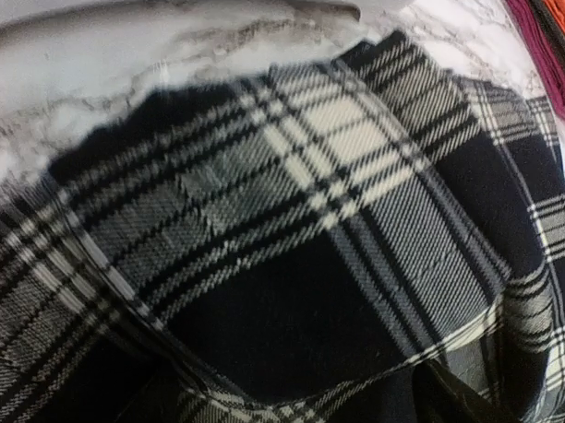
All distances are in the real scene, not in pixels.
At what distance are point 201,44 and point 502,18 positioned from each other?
1.421ft

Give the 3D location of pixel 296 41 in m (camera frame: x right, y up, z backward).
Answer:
(0.008, 0.099, -0.162)

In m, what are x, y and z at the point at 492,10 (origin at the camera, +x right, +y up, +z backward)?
(0.284, 0.280, -0.298)

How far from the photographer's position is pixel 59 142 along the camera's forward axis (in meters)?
0.11

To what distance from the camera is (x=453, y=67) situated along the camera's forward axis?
21.5 centimetres

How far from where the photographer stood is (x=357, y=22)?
0.18 meters

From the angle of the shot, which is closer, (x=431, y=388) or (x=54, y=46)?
(x=431, y=388)

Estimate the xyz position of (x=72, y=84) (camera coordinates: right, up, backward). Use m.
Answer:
(-0.099, 0.060, -0.115)

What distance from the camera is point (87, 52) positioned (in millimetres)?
120

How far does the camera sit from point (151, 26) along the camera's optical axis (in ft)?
0.44

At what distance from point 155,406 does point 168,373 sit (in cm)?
1.4

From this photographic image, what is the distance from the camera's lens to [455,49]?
8.82 inches

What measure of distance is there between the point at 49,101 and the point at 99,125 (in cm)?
3.1

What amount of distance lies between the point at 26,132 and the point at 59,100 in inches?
0.83

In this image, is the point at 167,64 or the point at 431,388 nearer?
the point at 431,388

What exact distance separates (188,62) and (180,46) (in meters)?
0.01

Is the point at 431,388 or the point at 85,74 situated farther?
the point at 85,74

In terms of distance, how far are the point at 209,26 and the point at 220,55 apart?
22 millimetres

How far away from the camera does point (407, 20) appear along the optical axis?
0.21 meters

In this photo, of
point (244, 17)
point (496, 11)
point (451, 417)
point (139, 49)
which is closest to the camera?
point (451, 417)

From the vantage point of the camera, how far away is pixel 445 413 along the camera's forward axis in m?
0.06

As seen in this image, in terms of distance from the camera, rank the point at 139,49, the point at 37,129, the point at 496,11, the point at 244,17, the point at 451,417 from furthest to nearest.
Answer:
the point at 496,11 > the point at 244,17 > the point at 139,49 > the point at 37,129 > the point at 451,417

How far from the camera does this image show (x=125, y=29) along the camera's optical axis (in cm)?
12.8
